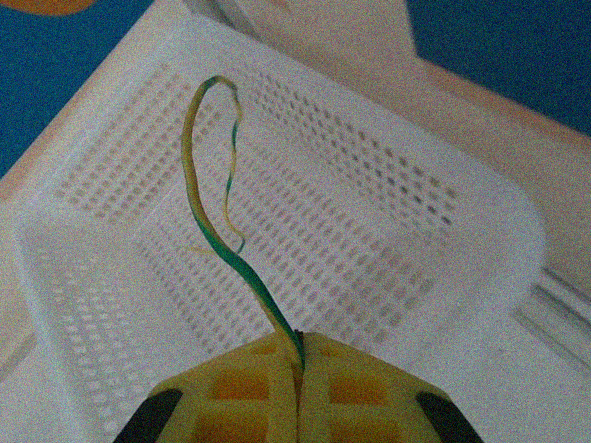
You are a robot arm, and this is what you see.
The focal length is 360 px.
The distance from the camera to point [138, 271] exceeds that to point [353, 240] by 0.082 m.
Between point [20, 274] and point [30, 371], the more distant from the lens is point [30, 371].
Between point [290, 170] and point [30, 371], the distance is 0.375 m.
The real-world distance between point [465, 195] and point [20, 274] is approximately 0.335 m.
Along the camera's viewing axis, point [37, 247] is 0.319 m out.
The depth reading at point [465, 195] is 0.165 m.
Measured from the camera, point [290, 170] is 0.334 m away.
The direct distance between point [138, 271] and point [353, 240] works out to 0.223 m.
